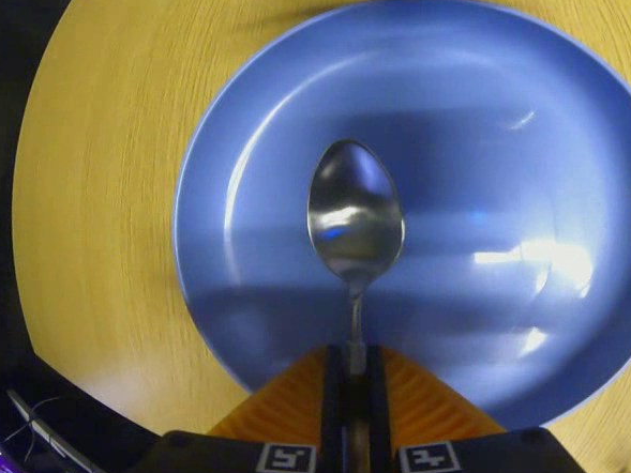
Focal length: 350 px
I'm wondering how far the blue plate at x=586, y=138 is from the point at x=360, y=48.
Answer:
Straight-line distance, the point at x=360, y=48 to the blue plate at x=586, y=138: 4.1 in.
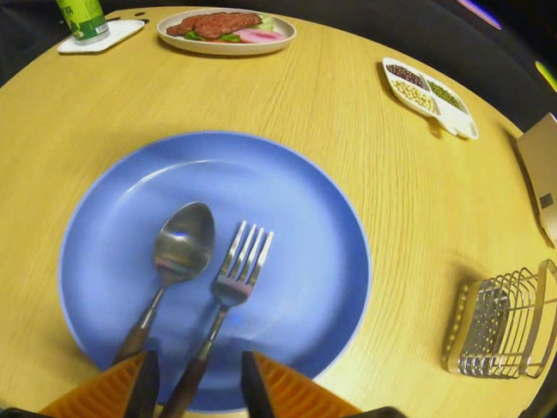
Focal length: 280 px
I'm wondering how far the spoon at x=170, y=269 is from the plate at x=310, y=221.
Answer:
Straight-line distance, the plate at x=310, y=221 to the spoon at x=170, y=269: 4.2 in.
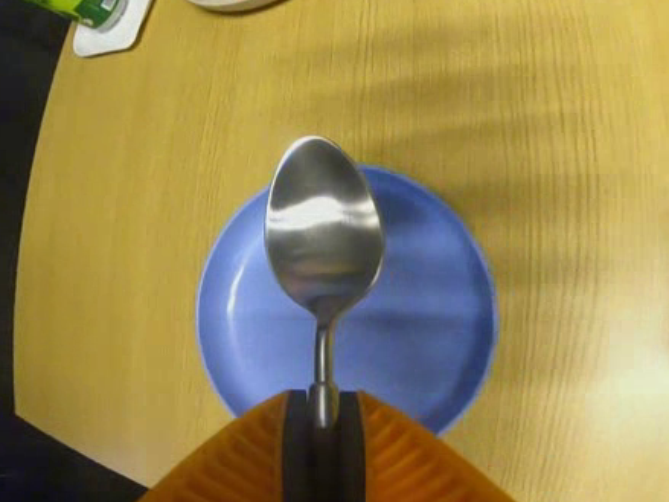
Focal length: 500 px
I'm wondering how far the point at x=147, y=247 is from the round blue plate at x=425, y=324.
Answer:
Straight-line distance, the round blue plate at x=425, y=324 to the point at x=147, y=247: 10.1 in.
